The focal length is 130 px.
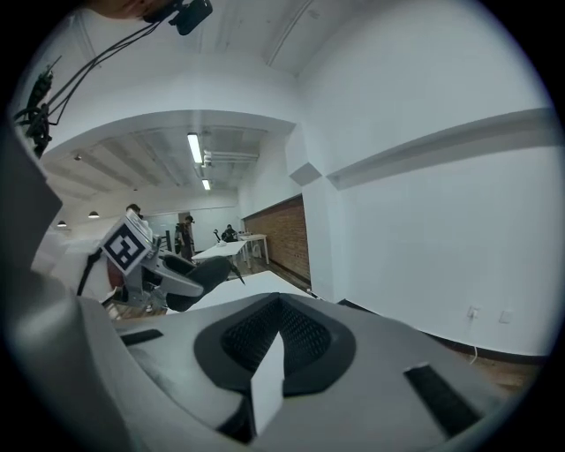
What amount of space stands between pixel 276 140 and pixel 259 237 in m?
1.90

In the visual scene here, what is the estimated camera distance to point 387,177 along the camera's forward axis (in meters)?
0.79

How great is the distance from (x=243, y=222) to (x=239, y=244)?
2.75m

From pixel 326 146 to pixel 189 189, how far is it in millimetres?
4455

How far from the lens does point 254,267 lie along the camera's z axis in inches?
109.52

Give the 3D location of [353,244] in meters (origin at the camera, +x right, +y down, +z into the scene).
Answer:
(0.634, 0.176, 1.118)

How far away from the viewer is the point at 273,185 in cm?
214.5

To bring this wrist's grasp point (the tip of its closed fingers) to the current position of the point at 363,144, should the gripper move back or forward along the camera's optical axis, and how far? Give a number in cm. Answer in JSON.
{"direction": "forward", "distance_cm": 67.2}

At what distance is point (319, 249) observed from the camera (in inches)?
51.79

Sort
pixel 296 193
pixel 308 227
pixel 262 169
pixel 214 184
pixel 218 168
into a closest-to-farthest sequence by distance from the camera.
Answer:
pixel 308 227 → pixel 296 193 → pixel 262 169 → pixel 218 168 → pixel 214 184

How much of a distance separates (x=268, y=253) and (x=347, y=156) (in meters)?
2.56

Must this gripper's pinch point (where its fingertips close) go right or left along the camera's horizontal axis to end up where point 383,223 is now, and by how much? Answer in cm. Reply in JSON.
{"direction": "right", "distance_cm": 76.2}

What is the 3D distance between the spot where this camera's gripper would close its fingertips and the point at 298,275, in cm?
211.4

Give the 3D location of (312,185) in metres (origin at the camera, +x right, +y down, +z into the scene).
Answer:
(0.286, -0.389, 1.288)

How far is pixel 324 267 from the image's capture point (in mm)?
1275

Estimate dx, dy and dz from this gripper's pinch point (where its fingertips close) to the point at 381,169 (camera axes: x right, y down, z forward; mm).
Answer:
(734, -458, 708)

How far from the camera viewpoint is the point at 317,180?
1215 millimetres

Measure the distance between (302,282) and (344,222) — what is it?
1224 mm

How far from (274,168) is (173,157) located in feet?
7.62

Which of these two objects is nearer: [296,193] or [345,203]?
[345,203]

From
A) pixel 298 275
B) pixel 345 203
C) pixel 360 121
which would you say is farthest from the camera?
pixel 298 275

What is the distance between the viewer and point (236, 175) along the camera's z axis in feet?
11.56

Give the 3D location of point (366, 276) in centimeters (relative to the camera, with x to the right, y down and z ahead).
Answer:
(73.4, 46.0, 102.0)

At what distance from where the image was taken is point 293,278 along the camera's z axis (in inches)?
83.23

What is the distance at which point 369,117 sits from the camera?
67.7cm

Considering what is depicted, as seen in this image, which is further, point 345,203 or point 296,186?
point 296,186

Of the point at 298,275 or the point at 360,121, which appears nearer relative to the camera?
the point at 360,121
